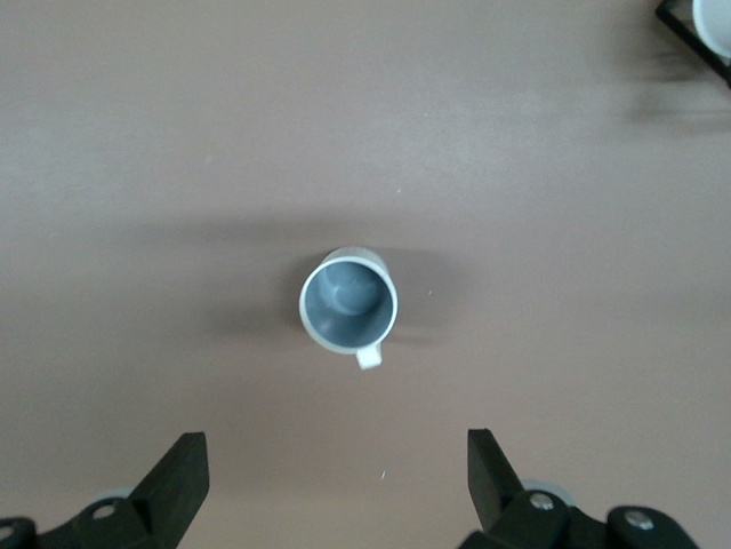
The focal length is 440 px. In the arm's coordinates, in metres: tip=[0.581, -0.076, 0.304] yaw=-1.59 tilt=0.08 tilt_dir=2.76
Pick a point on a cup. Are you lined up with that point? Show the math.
Cup: at (348, 300)
Spot straight below the gripper: (363, 277)
Gap right in the image ≈ -0.017 m
Gap up in the image ≈ -0.024 m
Image right, in the arm's axes = (cos(yaw), sin(yaw)) = (cos(-1.59), sin(-1.59)) = (-0.019, -1.000)
Image up, in the arm's axes = (-sin(yaw), cos(yaw)) = (1.000, -0.019)
Move = gap right × image right + gap up × image up = -0.017 × (-0.019, -1.000) + (-0.024) × (1.000, -0.019) = (-0.024, 0.017) m
New position = tip + move = (0.581, -0.076) + (-0.024, 0.017) = (0.557, -0.059) m
Length of the move = √((-0.024)² + 0.017²) = 0.029 m
Lined up (within 0.02 m)? 0.029 ≥ 0.02, so no
